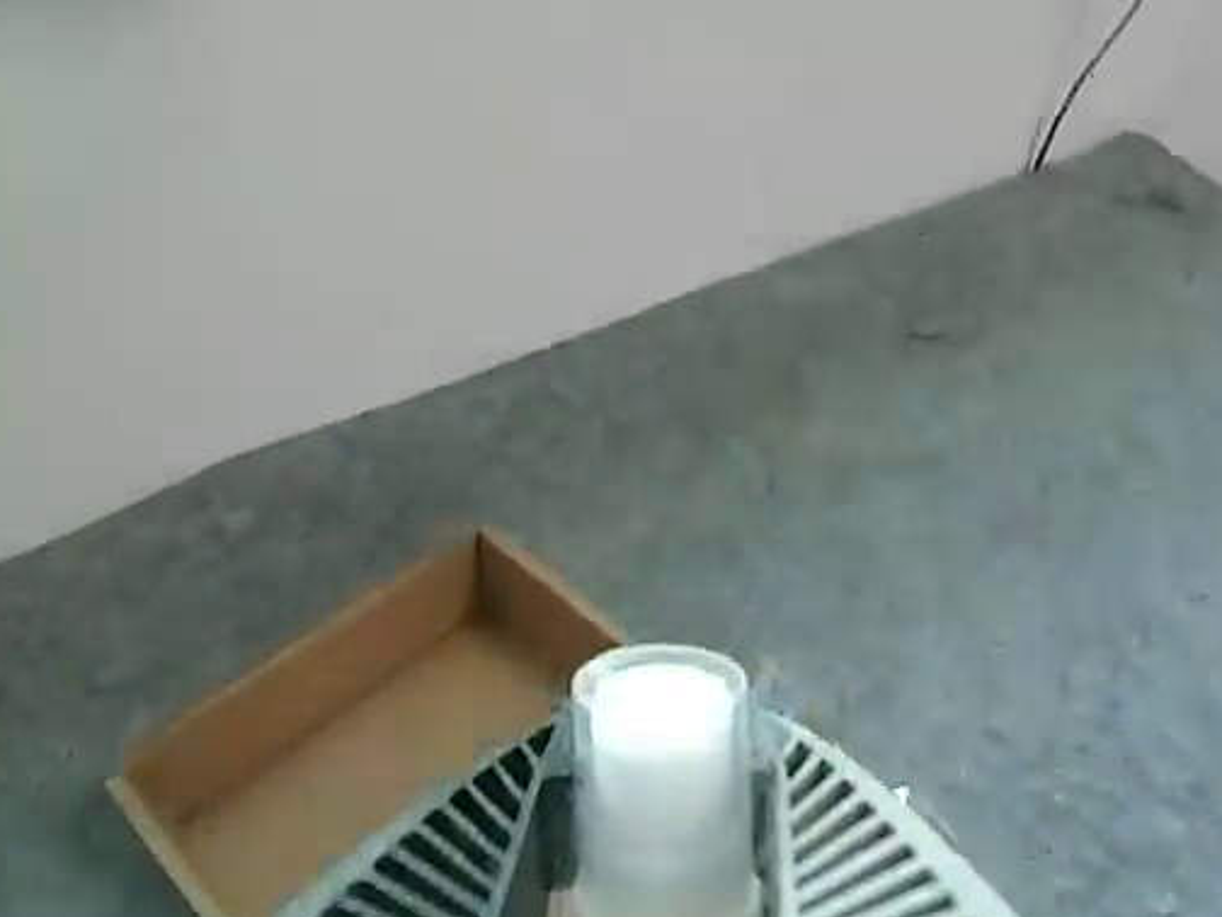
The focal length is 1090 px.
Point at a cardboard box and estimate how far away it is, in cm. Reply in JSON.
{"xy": [447, 661], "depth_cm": 41.5}
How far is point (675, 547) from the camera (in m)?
0.458
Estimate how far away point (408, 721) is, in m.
0.398
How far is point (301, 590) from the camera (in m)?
0.444
